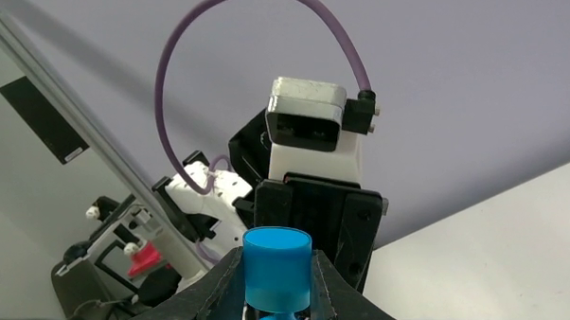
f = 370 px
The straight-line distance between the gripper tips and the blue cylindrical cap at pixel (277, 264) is 0.018 m.
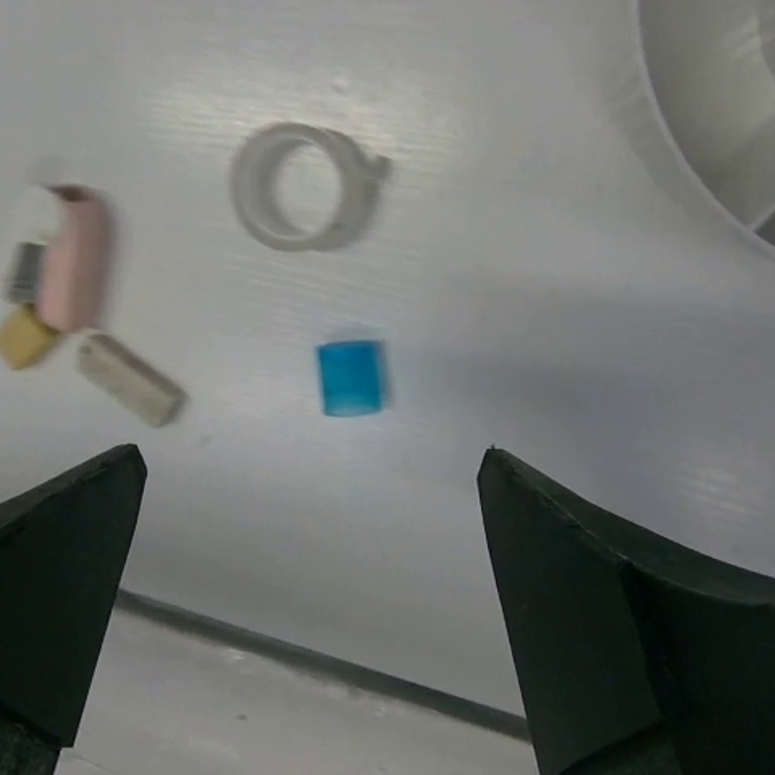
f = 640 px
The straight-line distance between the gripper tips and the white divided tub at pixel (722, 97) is 0.186 m.
